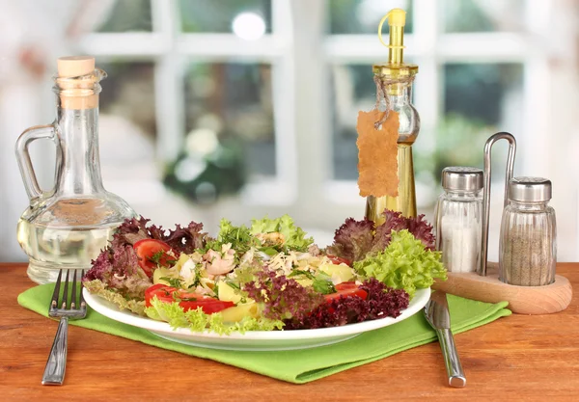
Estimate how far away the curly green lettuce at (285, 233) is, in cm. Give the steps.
Edge pixels: (252, 220), (312, 243)
Actual size ≈ 5.5 cm
Size in the image = √((312 - 252)² + (243 - 220)²) = 64 px
Focal length ≈ 1520 px
Distance from the camera = focal length · actual size / size in the image = 1520 · 5.5 / 64 = 130.6 cm
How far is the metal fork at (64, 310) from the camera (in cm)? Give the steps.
Edge pixels: (69, 268), (58, 385)
Actual size ≈ 8.8 cm
Size in the image = √((69 - 58)² + (385 - 268)²) = 118 px
Distance from the camera = focal length · actual size / size in the image = 1520 · 8.8 / 118 = 113.4 cm
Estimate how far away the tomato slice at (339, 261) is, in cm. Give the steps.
Edge pixels: (328, 258), (350, 263)
Actual size ≈ 1.8 cm
Size in the image = √((350 - 328)² + (263 - 258)²) = 23 px
Distance from the camera = focal length · actual size / size in the image = 1520 · 1.8 / 23 = 119.0 cm
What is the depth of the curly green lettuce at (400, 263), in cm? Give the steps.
Edge pixels: (353, 265), (446, 274)
Actual size ≈ 7.1 cm
Size in the image = √((446 - 353)² + (274 - 265)²) = 93 px
Distance from the camera = focal length · actual size / size in the image = 1520 · 7.1 / 93 = 116.0 cm
